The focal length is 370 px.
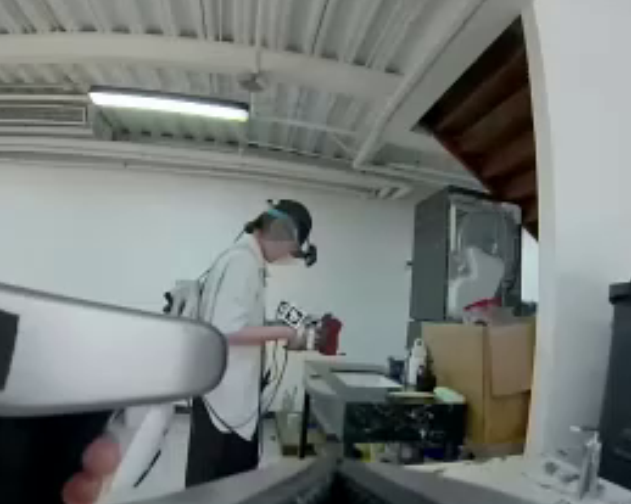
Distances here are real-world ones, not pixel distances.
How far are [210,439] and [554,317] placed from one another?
128.1 cm

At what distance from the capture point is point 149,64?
2.276 meters

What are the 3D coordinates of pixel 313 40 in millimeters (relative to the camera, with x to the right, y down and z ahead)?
(-33, -1380, 2246)

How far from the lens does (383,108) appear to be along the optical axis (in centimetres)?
262.5

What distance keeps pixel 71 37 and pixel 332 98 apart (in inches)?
76.91

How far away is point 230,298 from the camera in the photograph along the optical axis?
4.008 ft

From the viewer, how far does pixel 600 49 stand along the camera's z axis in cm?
143.8

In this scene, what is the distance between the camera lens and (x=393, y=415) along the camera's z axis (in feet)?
3.924

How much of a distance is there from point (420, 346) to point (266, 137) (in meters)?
2.765

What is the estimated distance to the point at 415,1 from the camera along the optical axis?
1802mm

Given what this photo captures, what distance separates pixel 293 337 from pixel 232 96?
2395 mm

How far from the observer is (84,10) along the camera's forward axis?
1.992 metres

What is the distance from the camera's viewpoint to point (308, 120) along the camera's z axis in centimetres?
324.2

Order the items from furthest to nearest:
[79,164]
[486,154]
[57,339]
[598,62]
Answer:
[79,164] > [486,154] > [598,62] > [57,339]

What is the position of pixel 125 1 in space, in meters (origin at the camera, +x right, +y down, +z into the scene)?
(-1.167, -1.533, 1.921)

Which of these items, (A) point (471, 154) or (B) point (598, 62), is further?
(A) point (471, 154)

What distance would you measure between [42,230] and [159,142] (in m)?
1.518

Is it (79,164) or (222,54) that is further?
(79,164)

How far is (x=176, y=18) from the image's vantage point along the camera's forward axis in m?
2.132

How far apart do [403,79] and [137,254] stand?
2.894 m

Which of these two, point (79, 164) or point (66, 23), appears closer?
point (66, 23)

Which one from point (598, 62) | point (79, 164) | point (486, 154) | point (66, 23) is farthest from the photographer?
point (79, 164)

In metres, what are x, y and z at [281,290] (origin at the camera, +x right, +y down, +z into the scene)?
(-0.349, 0.392, 3.697)
